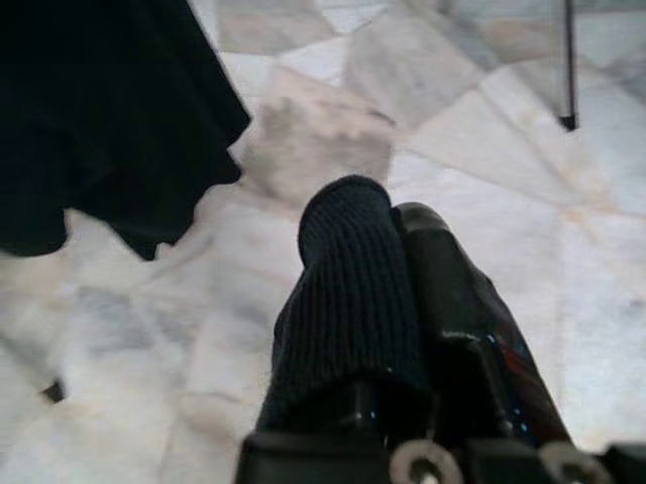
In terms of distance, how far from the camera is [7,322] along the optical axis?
786mm

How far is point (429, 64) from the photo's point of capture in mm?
924

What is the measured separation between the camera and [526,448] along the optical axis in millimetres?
63

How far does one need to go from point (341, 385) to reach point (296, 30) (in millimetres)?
1084

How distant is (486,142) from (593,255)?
0.29m

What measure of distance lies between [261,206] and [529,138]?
1.844 ft

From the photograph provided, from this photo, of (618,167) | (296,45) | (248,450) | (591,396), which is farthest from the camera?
(296,45)

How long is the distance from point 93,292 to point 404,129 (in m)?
0.70

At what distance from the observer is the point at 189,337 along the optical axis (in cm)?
73.2

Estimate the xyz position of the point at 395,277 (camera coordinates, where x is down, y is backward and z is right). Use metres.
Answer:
(0.006, -0.064, 0.011)

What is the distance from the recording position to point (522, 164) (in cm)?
80.9

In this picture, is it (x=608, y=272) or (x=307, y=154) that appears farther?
(x=307, y=154)

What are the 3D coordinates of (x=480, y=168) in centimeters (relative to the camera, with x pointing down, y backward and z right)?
(-13.9, -81.2, 31.5)

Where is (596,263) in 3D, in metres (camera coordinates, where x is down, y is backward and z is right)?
(0.044, -0.717, 0.482)

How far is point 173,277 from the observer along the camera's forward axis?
784mm

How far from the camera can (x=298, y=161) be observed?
0.85 metres

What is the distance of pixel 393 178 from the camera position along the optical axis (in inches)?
32.14

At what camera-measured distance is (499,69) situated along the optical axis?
89.9 centimetres

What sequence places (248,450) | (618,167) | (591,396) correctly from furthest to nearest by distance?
(618,167)
(591,396)
(248,450)

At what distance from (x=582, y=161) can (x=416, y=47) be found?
0.44m

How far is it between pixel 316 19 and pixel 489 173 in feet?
1.91
